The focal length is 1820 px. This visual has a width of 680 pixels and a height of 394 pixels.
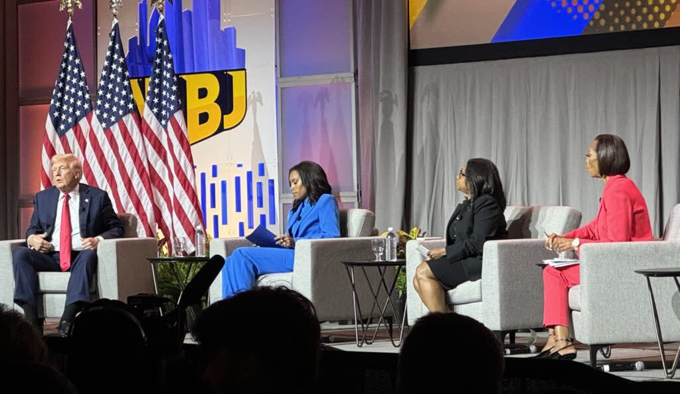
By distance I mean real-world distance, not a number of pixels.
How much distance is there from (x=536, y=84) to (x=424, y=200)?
1357mm

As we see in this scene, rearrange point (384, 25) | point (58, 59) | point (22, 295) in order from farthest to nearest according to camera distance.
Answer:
1. point (58, 59)
2. point (384, 25)
3. point (22, 295)

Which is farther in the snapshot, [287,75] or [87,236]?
[287,75]

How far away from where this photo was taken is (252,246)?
1265 centimetres

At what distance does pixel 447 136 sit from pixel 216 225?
8.25ft

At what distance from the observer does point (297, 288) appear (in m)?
11.2

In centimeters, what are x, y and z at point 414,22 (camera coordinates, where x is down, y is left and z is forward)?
(-137, -58, 1432)

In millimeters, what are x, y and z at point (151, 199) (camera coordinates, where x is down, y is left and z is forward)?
(21, 1520, 14711)

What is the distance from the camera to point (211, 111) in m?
15.7

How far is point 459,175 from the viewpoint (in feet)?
35.2

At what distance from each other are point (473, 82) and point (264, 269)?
10.0 ft

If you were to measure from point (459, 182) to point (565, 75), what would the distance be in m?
3.10

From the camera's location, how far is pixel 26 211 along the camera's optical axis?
16.9 meters

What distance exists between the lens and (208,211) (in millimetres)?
15712

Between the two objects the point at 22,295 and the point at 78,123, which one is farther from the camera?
the point at 78,123

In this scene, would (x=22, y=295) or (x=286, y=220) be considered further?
(x=286, y=220)

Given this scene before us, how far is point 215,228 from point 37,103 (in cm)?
237

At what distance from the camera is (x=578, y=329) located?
887 cm

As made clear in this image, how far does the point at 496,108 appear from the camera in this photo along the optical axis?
45.5 ft

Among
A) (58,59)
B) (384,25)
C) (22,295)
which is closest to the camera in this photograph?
(22,295)

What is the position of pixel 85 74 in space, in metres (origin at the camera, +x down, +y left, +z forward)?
(-1.10, 2.30, 16.47)

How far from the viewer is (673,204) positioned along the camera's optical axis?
1271 cm

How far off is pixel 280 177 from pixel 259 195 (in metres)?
0.29
